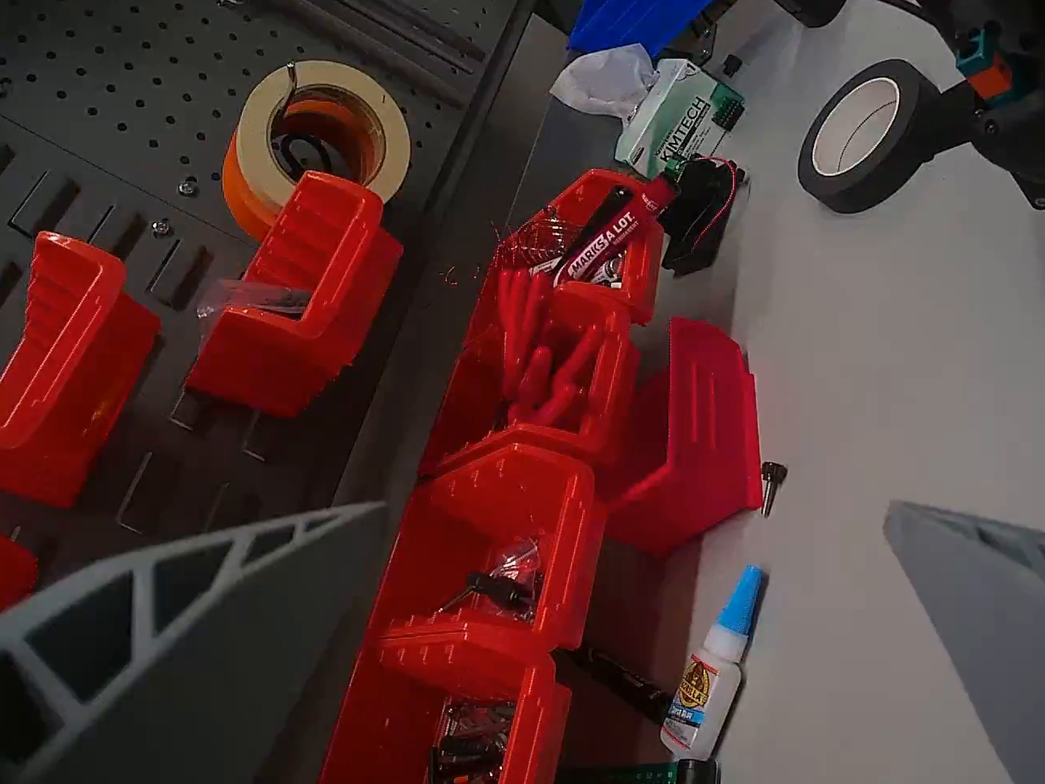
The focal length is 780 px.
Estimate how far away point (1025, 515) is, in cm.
32.6
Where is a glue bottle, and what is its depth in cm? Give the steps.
Pixel: (709, 684)
Edges: (680, 757), (757, 566)
Span in pixels = sqrt((757 - 680)**2 + (757 - 566)**2) = 206 px
Actual span ~ 10.9 cm
Depth = focal length * actual span / span in pixels = 780 * 10.9 / 206 = 41.3 cm
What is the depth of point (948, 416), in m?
0.387
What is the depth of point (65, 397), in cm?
32.8
